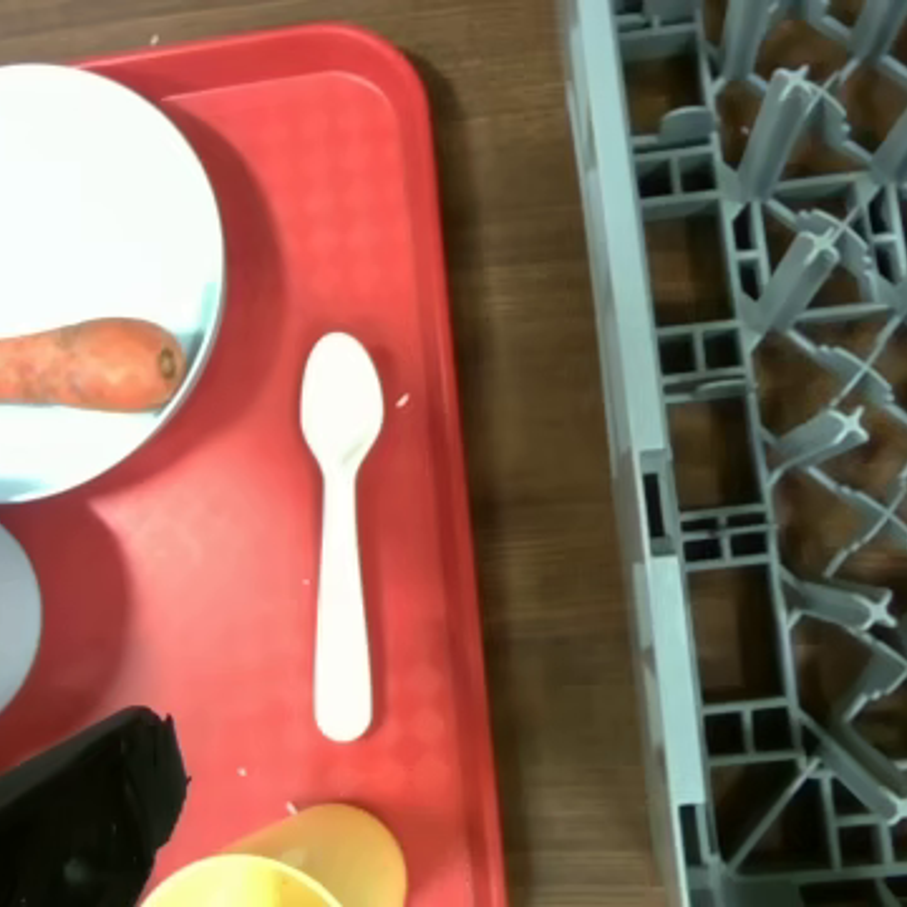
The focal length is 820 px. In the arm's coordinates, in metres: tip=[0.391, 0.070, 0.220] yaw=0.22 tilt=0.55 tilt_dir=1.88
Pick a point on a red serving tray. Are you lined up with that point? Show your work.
Red serving tray: at (175, 550)
Going straight down, the gripper lands at: (591, 612)
Error right in the picture: about -0.171 m
Error up in the picture: about 0.023 m
Picture right, in the arm's axes = (cos(yaw), sin(yaw)) = (cos(0.22), sin(0.22)) = (0.976, 0.218)
Picture up, in the arm's axes = (-sin(yaw), cos(yaw)) = (-0.218, 0.976)
Move = error right * picture right + error up * picture up = -0.171 * (0.976, 0.218) + 0.023 * (-0.218, 0.976) = (-0.172, -0.015) m
Target = tip + move = (0.391, 0.070) + (-0.172, -0.015) = (0.219, 0.055) m
Length of the move = sqrt((-0.172)^2 + (-0.015)^2) = 0.173 m
Lined up (within 0.02 m)? 0.173 >= 0.02, so no
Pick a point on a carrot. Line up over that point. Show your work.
Carrot: at (102, 364)
Going straight down, the gripper lands at: (591, 612)
Error right in the picture: about -0.182 m
Error up in the picture: about 0.092 m
Picture right, in the arm's axes = (cos(yaw), sin(yaw)) = (cos(0.22), sin(0.22)) = (0.976, 0.218)
Picture up, in the arm's axes = (-sin(yaw), cos(yaw)) = (-0.218, 0.976)
Move = error right * picture right + error up * picture up = -0.182 * (0.976, 0.218) + 0.092 * (-0.218, 0.976) = (-0.198, 0.050) m
Target = tip + move = (0.391, 0.070) + (-0.198, 0.050) = (0.193, 0.120) m
Length of the move = sqrt((-0.198)^2 + 0.050^2) = 0.204 m
Lined up already (within 0.02 m)? 0.204 >= 0.02, so no
